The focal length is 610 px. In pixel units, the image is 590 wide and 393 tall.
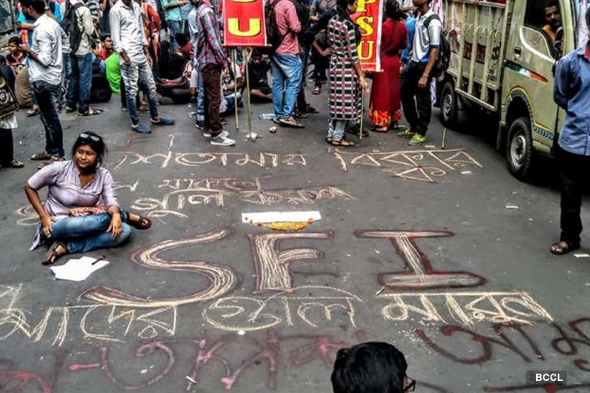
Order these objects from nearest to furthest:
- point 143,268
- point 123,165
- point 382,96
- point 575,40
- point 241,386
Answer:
point 241,386 < point 143,268 < point 575,40 < point 123,165 < point 382,96

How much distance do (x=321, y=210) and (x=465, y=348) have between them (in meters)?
2.38

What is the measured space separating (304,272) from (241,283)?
0.49m

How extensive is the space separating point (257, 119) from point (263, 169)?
2.47 meters

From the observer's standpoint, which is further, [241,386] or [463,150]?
[463,150]

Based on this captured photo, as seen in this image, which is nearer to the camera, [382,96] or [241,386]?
[241,386]

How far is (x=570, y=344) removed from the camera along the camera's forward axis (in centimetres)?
365

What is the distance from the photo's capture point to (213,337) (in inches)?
146

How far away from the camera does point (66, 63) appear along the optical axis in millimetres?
9091

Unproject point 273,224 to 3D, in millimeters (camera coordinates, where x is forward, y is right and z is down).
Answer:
(5347, -188, 248)

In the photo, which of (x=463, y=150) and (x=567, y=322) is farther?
(x=463, y=150)

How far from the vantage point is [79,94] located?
9.41 meters

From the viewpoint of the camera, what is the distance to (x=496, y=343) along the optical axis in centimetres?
366

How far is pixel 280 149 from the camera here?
769 cm

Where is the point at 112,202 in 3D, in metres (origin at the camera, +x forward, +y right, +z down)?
(4.92, -1.49, 0.05)

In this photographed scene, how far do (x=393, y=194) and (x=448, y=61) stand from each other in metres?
2.98

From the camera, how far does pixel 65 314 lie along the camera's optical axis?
396cm

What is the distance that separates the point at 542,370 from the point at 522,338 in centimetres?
32

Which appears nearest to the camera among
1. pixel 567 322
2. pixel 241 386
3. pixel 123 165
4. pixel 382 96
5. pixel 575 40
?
pixel 241 386

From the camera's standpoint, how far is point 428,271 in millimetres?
4542

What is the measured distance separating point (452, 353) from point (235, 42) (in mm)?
5353

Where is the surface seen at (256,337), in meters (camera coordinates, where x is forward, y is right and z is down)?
(3.71, -0.23, 0.86)

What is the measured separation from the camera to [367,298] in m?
4.17
